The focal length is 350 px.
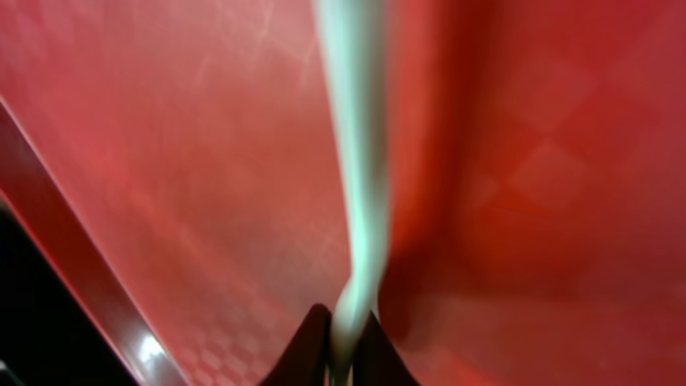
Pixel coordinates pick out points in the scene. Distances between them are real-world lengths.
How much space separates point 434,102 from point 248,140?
52 millimetres

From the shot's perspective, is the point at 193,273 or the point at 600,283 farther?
the point at 193,273

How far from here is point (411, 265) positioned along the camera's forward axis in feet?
0.303

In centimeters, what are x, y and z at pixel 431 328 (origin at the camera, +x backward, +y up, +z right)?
(-10.0, -3.9, 2.6)

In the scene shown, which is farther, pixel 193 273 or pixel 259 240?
pixel 193 273

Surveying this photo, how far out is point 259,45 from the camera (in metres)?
0.082

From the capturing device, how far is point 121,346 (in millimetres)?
181

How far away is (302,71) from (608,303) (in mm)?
85

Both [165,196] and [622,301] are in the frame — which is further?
[165,196]

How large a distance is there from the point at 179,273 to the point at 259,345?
0.046m

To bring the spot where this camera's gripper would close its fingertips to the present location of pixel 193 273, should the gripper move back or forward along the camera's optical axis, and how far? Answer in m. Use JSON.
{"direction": "forward", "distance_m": 0.047}

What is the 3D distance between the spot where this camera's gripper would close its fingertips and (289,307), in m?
0.035

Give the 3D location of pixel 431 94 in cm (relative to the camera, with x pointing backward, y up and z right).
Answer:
(-7.0, 2.0, 1.9)

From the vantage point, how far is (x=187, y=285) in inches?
5.85

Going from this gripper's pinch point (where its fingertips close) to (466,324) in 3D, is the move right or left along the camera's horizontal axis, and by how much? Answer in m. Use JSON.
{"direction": "right", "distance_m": 0.035}

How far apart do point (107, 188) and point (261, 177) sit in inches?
3.15

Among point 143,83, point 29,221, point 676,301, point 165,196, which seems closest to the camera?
point 676,301

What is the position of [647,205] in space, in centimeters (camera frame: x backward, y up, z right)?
(-6.3, -0.2, 5.7)

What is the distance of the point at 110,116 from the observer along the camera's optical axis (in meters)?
0.117

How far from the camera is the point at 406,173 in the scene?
0.265 ft

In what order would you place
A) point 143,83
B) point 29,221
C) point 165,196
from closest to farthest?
point 143,83 → point 165,196 → point 29,221

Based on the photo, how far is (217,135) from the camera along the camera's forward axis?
10.1 centimetres

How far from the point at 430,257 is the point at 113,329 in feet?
0.570

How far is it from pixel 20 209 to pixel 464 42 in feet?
0.614

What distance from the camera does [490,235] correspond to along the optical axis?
79 mm

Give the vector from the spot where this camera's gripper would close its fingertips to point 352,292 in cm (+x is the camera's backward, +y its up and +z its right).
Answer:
(-1.0, 0.5, 0.4)

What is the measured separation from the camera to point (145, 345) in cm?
18.6
